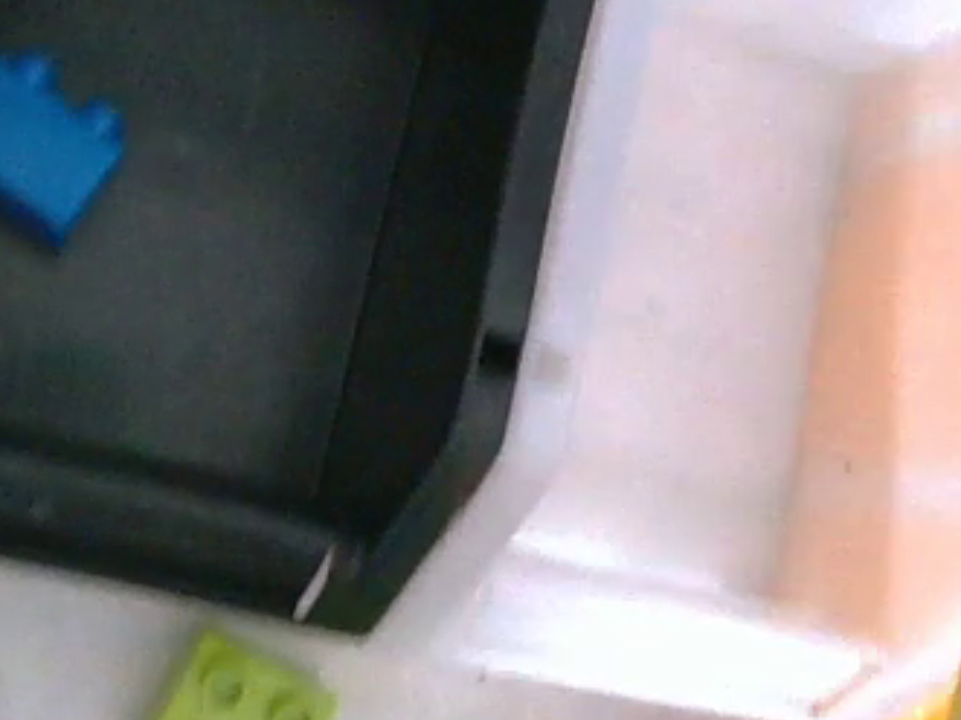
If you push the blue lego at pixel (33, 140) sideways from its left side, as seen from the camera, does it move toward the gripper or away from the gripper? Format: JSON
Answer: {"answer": "toward the gripper"}
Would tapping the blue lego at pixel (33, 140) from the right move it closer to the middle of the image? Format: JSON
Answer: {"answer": "no"}
